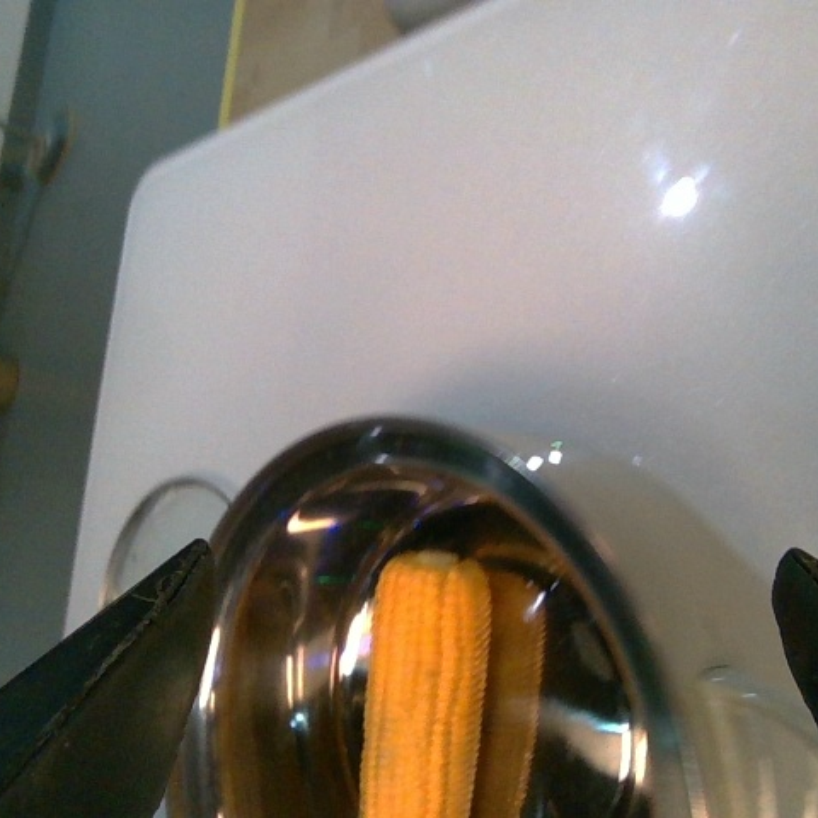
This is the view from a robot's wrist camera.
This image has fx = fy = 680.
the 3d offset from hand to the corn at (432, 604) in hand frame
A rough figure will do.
1 centimeter left, 14 centimeters down and 13 centimeters forward in the gripper frame.
